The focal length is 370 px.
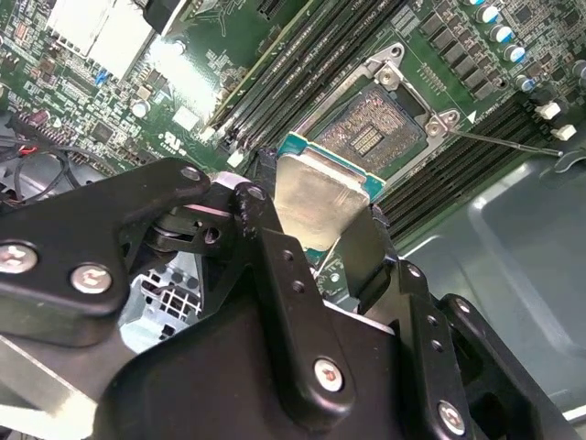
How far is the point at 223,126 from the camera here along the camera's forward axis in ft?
0.744

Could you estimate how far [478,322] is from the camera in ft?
0.352

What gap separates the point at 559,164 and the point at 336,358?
232 mm

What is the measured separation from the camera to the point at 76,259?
0.204 ft

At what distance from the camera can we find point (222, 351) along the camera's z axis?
0.209ft

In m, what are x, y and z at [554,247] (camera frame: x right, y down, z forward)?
(0.146, 0.016, 0.200)

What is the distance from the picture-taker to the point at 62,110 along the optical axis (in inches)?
8.99

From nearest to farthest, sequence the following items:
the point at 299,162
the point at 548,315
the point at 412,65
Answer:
the point at 299,162 < the point at 548,315 < the point at 412,65

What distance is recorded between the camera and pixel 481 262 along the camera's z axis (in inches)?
8.98

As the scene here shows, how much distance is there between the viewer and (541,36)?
0.653ft

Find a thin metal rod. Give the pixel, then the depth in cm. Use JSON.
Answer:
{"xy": [508, 144], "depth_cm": 23.2}

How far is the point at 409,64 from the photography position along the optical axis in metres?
0.209

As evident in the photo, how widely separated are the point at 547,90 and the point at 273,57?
15.4 cm

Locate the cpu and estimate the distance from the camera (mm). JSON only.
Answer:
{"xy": [320, 197], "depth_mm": 148}

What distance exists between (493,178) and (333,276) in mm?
140

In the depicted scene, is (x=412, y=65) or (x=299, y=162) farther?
(x=412, y=65)

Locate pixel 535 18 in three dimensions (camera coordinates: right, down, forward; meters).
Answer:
(0.132, -0.108, 0.194)

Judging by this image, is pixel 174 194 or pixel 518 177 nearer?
pixel 174 194

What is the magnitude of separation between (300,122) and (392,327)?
0.160 m
